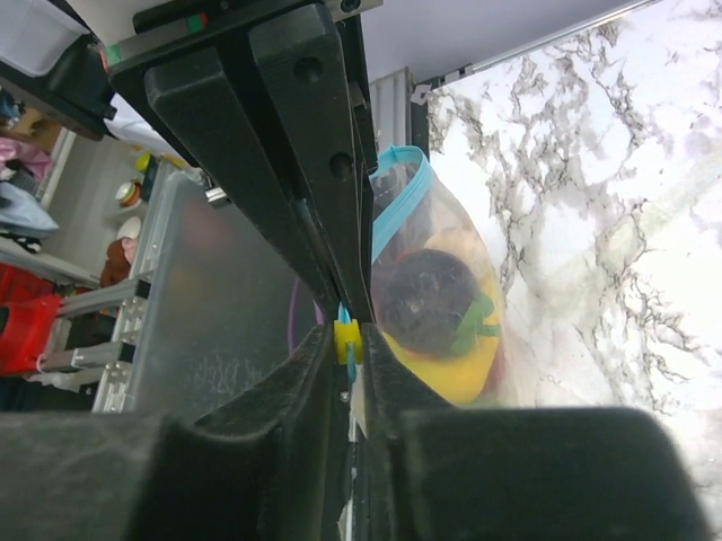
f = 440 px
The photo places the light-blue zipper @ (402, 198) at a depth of 237 mm.
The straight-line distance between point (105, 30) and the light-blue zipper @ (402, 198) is 153 mm.
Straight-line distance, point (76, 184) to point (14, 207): 636 mm.
